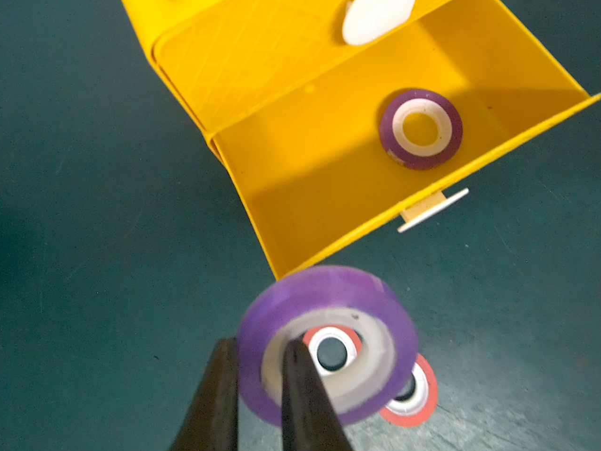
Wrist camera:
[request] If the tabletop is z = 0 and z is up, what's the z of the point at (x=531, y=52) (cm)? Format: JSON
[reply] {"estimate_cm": 12.7}
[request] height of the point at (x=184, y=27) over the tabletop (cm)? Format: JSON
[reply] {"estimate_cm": 21.4}
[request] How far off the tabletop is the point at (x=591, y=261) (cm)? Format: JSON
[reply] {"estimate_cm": 0.0}
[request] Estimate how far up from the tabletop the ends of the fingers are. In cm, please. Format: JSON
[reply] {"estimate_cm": 19.2}
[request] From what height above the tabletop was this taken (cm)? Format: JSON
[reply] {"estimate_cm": 29.6}
